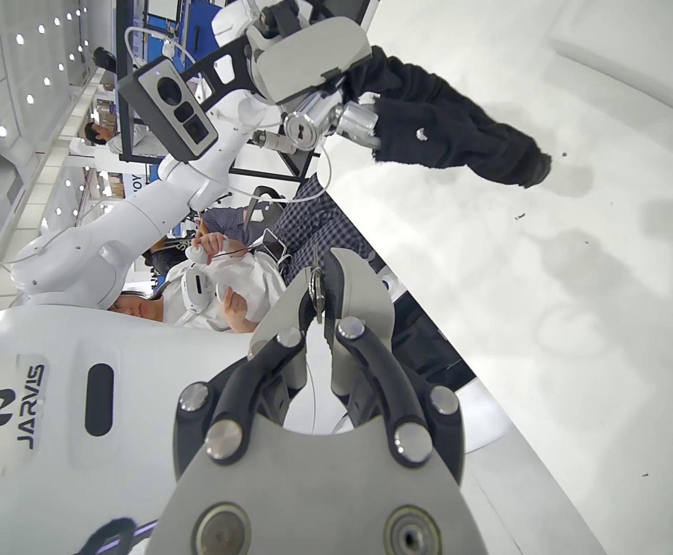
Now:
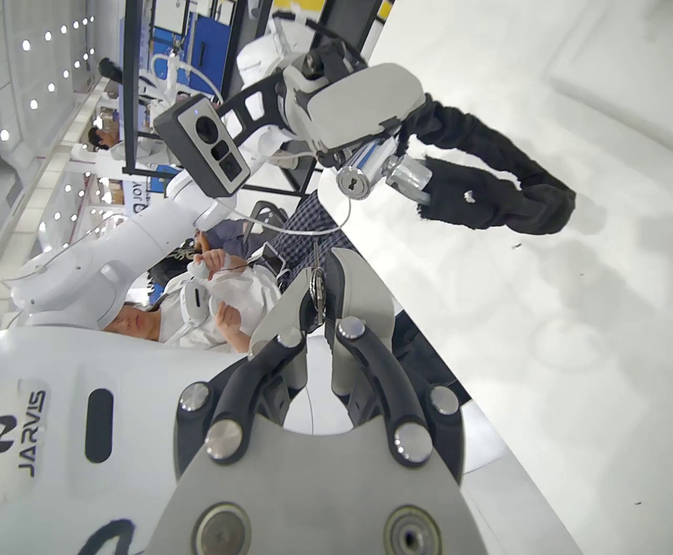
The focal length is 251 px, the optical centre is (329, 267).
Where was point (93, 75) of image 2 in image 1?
[88, 68]
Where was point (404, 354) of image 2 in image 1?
[405, 337]
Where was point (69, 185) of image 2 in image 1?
[68, 180]
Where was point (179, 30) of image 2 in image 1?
[173, 17]
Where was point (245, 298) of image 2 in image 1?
[247, 283]
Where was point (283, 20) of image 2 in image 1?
out of view
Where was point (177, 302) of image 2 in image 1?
[179, 290]
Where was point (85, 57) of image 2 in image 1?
[79, 48]
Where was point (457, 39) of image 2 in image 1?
[455, 7]
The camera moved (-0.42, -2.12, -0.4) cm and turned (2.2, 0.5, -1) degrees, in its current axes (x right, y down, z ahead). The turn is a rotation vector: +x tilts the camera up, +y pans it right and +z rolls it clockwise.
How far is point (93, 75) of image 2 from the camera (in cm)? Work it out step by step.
In image 1: (88, 68)
Lens distortion: too large to triangulate
Depth: about 466.6 cm
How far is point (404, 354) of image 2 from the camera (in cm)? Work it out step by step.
In image 1: (405, 337)
Lens distortion: small
With the camera's turn undone = (405, 337) rotated by (-2.2, -0.5, 1) degrees = (402, 349)
Shift in y = 349 - 354 = -5 px, too small to triangulate
Depth: about 84.9 cm
